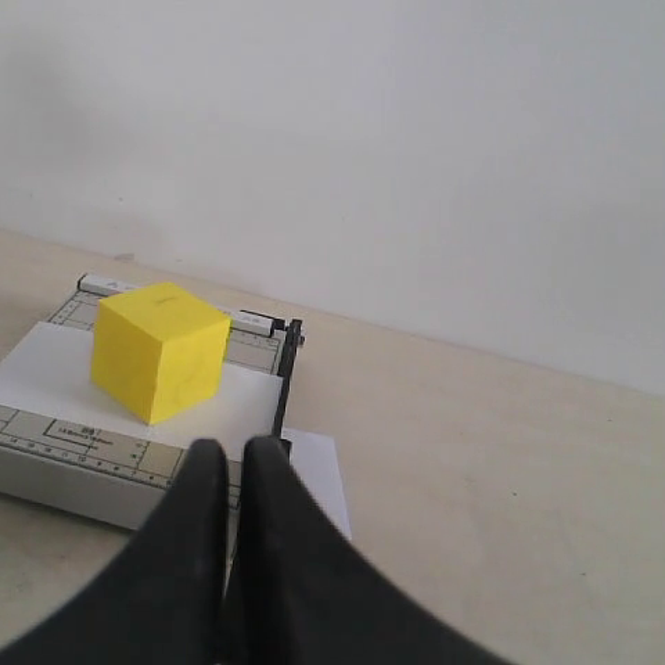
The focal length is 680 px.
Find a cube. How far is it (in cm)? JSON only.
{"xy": [160, 351], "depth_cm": 39.6}
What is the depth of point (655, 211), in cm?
58.4
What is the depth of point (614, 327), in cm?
63.2
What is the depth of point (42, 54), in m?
0.651
